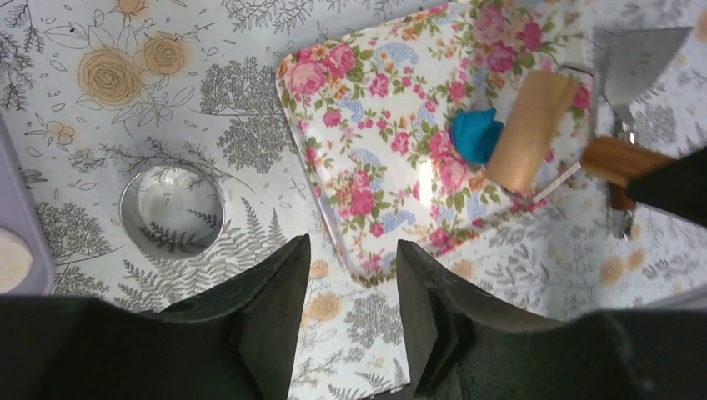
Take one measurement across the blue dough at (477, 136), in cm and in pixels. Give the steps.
Physical size ~ 4.9 cm
Endpoints: (474, 110), (481, 163)
Apparent size = sqrt((481 - 474)**2 + (163 - 110)**2) = 53 px
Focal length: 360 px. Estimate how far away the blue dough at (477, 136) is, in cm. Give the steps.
Depth = focal length * physical size / apparent size = 360 * 4.9 / 53 = 33.3 cm
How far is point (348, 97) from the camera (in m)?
0.30
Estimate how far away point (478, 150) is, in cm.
32.7
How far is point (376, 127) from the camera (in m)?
0.32
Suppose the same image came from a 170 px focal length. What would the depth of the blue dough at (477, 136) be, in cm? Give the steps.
Depth = focal length * physical size / apparent size = 170 * 4.9 / 53 = 15.7 cm
